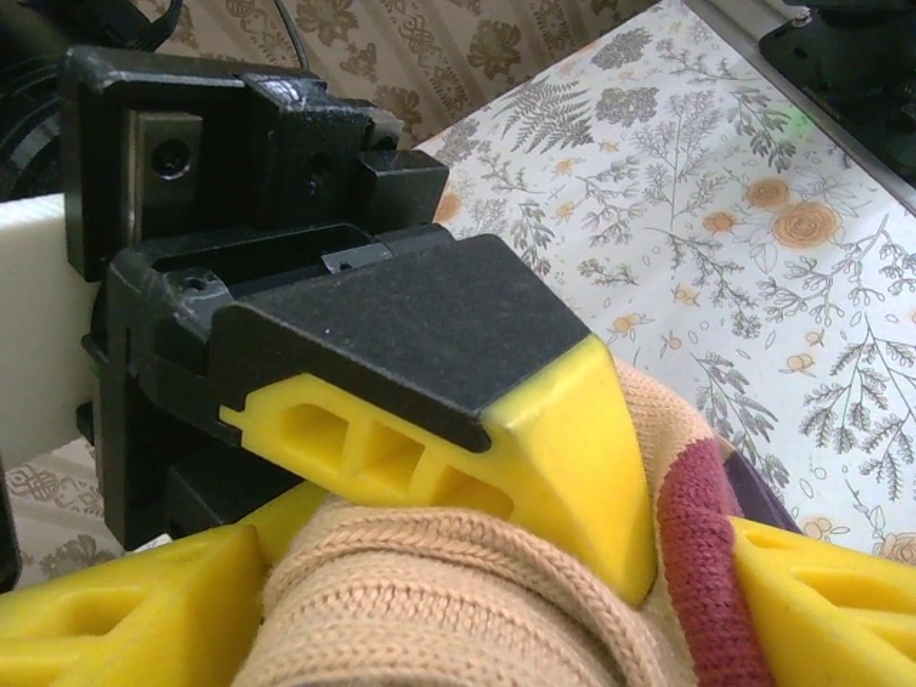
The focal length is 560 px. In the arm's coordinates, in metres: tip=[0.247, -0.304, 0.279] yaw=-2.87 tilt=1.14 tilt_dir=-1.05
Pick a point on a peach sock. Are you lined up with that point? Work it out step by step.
Peach sock: pixel (431, 603)
Where the gripper would land, going straight down: (473, 548)
Offset right in the picture ≈ 0.011 m, after correcting for the viewing angle (in raw pixels, the point is left of the landing spot)
Offset up in the picture ≈ -0.014 m
Picture right, in the arm's axes = (cos(yaw), sin(yaw)) = (cos(-2.87), sin(-2.87)) = (-0.963, -0.268)
Picture up, in the arm's axes = (-sin(yaw), cos(yaw)) = (0.268, -0.963)
Move = offset right × picture right + offset up × picture up = 0.011 × (-0.963, -0.268) + (-0.014) × (0.268, -0.963) = (-0.014, 0.011) m
Target = tip + move = (0.247, -0.304) + (-0.014, 0.011) = (0.233, -0.293) m
Distance to move = √((-0.014)² + 0.011²) = 0.018 m
Lined up (within 0.02 m)? 0.018 < 0.02, so yes
